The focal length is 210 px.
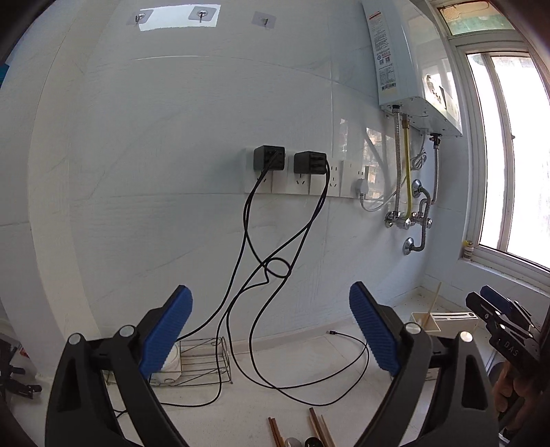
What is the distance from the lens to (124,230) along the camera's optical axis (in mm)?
342

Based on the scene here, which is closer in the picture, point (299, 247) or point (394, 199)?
point (299, 247)

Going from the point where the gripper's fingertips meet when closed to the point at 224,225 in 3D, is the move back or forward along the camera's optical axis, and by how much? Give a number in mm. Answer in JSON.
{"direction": "forward", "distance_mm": 281}

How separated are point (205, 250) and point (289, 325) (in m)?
0.308

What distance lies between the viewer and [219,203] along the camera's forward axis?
1.307ft

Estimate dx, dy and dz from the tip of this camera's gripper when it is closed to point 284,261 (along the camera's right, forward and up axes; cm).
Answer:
(2.8, 34.7, -3.4)

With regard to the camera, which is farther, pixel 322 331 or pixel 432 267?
pixel 432 267

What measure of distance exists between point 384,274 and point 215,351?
0.571m

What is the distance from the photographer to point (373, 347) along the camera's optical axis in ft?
0.256

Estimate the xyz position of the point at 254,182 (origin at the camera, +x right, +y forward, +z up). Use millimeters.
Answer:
(-35, 404, 95)

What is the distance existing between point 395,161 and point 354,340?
0.549 m

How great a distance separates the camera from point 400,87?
36.0 centimetres

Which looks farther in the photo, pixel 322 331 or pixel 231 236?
pixel 322 331

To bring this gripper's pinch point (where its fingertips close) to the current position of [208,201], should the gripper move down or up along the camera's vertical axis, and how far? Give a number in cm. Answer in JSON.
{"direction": "up", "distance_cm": 9.1}

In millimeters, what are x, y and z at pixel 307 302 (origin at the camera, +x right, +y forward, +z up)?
(93, 533, -189)

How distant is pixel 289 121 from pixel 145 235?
375mm

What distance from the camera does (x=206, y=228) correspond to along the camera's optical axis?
40.0 centimetres

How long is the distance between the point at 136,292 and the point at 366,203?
23.80 inches

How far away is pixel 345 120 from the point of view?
17.63 inches

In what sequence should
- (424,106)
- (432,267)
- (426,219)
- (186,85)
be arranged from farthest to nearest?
(432,267), (426,219), (424,106), (186,85)

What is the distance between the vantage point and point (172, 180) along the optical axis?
35.6 cm

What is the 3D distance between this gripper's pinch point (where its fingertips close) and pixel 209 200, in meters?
0.300

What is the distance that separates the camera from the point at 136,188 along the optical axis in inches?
13.14

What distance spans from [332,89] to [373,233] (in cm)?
41.0

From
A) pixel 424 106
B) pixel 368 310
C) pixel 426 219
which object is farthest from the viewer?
pixel 426 219

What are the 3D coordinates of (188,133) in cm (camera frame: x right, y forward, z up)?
(-15.8, 34.4, 18.2)

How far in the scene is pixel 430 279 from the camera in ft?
2.387
